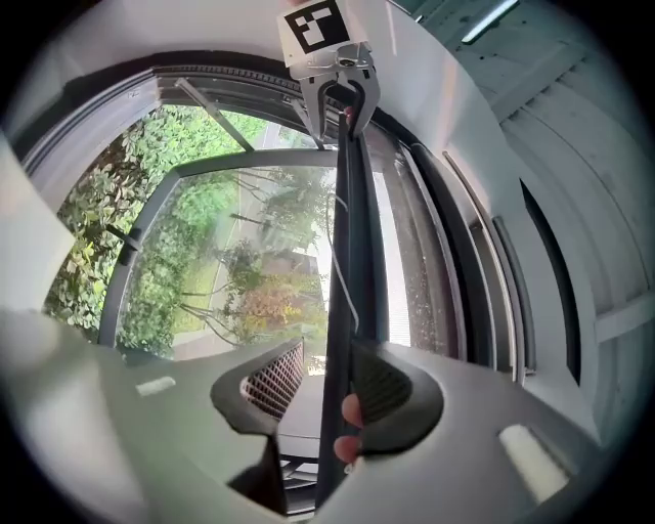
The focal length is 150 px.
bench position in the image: no bench in view
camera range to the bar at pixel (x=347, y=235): 12.3cm
